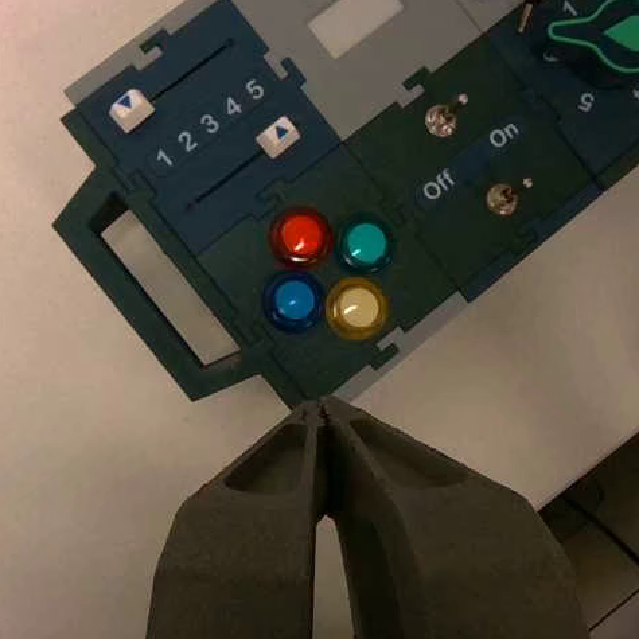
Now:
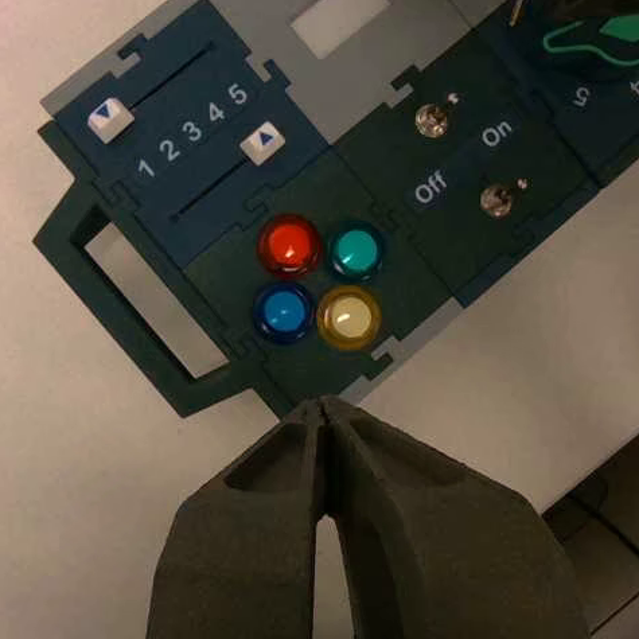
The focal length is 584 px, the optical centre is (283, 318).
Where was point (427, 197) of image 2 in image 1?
[435, 194]
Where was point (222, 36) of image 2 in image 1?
[242, 34]
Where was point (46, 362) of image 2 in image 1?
[57, 348]
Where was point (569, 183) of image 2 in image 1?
[573, 185]
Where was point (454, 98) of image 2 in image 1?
[463, 99]
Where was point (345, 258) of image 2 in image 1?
[354, 251]
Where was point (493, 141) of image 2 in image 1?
[500, 142]
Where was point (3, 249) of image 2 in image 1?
[20, 234]
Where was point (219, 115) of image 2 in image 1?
[237, 108]
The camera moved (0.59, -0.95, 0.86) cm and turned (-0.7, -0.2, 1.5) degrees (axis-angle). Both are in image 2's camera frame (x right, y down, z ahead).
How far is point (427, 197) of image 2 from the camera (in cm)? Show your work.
Match in image 1: (435, 194)
Lens distortion: small
Corrected for the turn = (435, 194) rotated by (0.7, 0.2, -1.5) degrees = (434, 182)
Parallax in y = 182 - 197 = -15 px
Pixels from centre = 182 - 318 = -136 px
Depth = (focal length * move down - pixels from centre * move ahead) / parallax = (584 * (-0.95) - (-136) * 0.86) / (-15) = (-554.8 - (-116.96)) / (-15) = -437.84 / (-15) = 29.2 cm
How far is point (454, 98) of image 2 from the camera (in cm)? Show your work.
Match in image 1: (463, 99)
Lens distortion: small
Corrected for the turn = (463, 99) rotated by (0.7, 0.2, -1.5) degrees = (460, 86)
Parallax in y = 86 - 98 = -12 px
Pixels from centre = 86 - 318 = -232 px
Depth = (focal length * move down - pixels from centre * move ahead) / parallax = (584 * (-0.95) - (-232) * 0.86) / (-12) = (-554.8 - (-199.52)) / (-12) = -355.28 / (-12) = 29.6 cm
